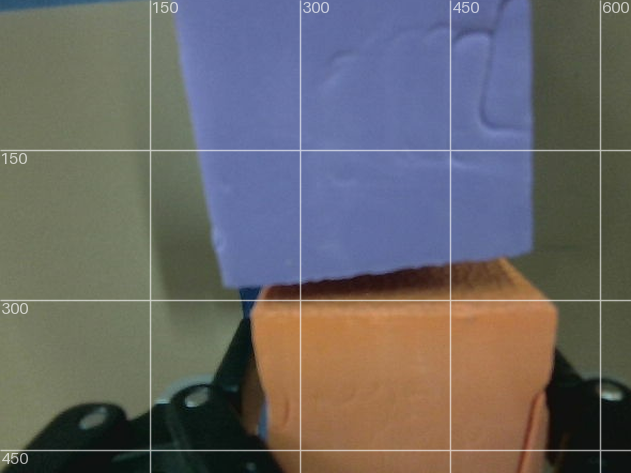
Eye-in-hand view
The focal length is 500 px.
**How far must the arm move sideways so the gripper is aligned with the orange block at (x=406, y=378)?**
Right by 0.1 centimeters

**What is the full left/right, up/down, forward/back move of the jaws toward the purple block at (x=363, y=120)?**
Left by 0.8 centimeters / up by 6.9 centimeters / back by 7.0 centimeters

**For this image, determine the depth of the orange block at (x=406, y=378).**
9.8 centimeters

